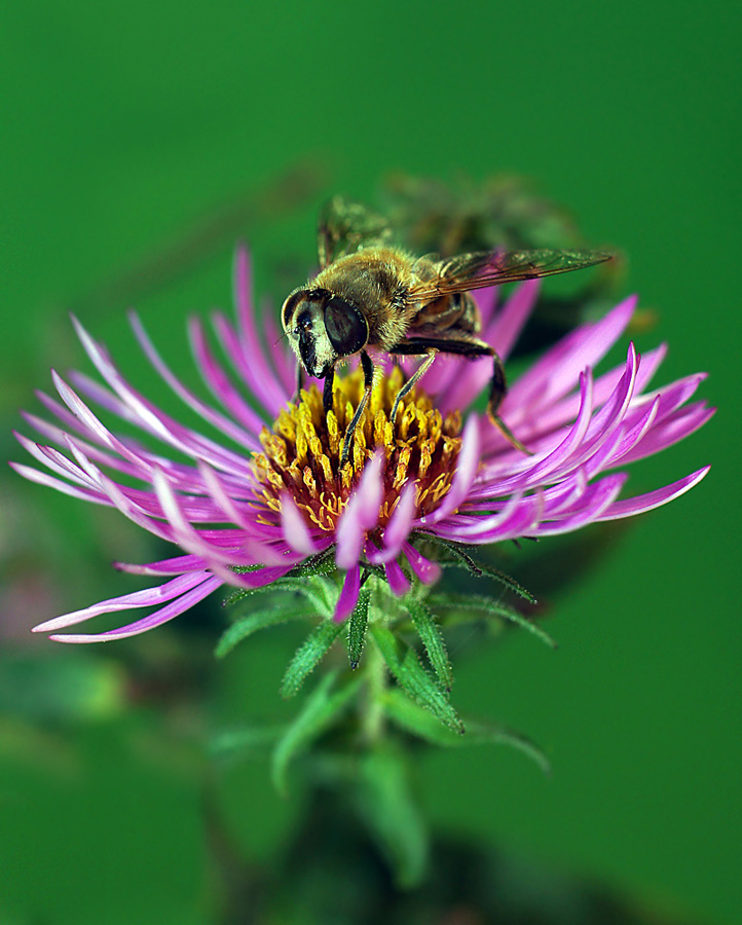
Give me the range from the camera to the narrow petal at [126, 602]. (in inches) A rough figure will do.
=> 2 inches
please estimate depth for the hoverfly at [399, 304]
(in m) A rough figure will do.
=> 0.06 meters
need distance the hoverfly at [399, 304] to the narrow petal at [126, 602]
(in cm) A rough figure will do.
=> 2 centimeters
